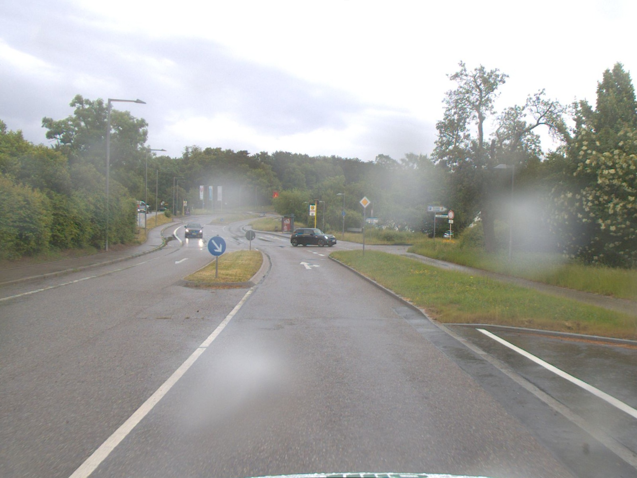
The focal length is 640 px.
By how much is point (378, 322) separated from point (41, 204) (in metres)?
19.5

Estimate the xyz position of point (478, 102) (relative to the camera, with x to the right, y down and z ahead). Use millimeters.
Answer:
(7927, -6411, 31520)

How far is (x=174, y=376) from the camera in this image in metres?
7.27

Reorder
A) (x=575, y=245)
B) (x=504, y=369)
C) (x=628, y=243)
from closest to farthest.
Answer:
1. (x=504, y=369)
2. (x=628, y=243)
3. (x=575, y=245)

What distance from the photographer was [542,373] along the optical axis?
285 inches

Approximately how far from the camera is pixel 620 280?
16521 mm

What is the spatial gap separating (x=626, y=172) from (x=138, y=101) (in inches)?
1015

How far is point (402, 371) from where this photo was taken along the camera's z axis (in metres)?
7.65

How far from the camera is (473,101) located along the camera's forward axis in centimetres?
3274

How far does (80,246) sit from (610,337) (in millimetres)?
28553

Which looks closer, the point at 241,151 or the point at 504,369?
the point at 504,369

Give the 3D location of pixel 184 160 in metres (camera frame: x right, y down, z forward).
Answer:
(-4.00, -2.25, 19.47)

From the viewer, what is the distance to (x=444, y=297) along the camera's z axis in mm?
13628

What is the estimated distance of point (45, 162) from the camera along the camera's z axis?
29.7 m

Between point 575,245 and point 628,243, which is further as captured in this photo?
point 575,245

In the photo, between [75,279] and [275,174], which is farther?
[75,279]

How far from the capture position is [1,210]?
22.5 meters

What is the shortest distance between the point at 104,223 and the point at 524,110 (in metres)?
22.8

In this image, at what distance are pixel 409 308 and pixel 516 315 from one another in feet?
10.4

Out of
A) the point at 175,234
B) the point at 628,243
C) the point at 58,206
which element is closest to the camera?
the point at 175,234

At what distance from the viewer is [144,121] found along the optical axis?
61720 mm

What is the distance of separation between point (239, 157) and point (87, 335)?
10107 millimetres

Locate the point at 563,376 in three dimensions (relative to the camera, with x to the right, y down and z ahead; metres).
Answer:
(2.75, 1.47, 7.15)
